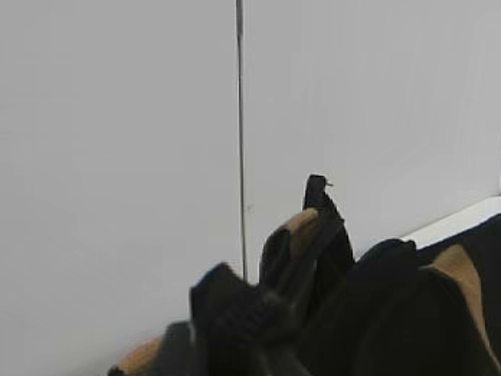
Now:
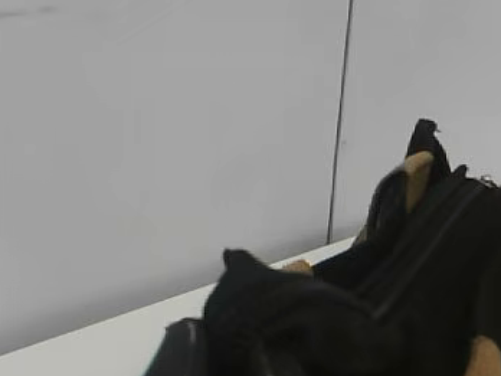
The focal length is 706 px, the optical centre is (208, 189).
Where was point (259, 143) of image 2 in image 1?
[165, 217]
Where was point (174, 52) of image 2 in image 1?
[70, 135]
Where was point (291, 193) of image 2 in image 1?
[203, 264]
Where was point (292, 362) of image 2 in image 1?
on the gripper
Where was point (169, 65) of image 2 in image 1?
[65, 148]
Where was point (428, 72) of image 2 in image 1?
[321, 135]
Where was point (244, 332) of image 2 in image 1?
on the gripper
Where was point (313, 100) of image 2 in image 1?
[214, 170]
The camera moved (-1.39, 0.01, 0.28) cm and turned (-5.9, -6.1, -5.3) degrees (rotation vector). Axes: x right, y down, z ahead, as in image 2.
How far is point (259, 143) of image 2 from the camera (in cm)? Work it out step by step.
Match in image 1: (165, 217)
Lens distortion: small
With the camera's turn undone = (165, 217) rotated by (5.9, 6.1, 5.3) degrees = (241, 144)
Shift in x = 241 − 259 = -18 px
Pixels from centre = 241 − 208 = 33 px
Depth = (focal length × move right − pixels from centre × move ahead) ÷ shift = (706 × (-1.39) − 33 × 0.28) ÷ (-18) = (-981.34 − 9.24) ÷ (-18) = -990.58 ÷ (-18) = 55.0 cm
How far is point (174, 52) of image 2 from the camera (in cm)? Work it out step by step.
Match in image 1: (70, 135)
Lens distortion: small
With the camera's turn undone = (70, 135) rotated by (5.9, 6.1, 5.3) degrees = (154, 53)
Shift in x = 154 − 174 = -20 px
Pixels from centre = 154 − 208 = -54 px
Depth = (focal length × move right − pixels from centre × move ahead) ÷ shift = (706 × (-1.39) − (-54) × 0.28) ÷ (-20) = (-981.34 − (-15.12)) ÷ (-20) = -966.22 ÷ (-20) = 48.3 cm
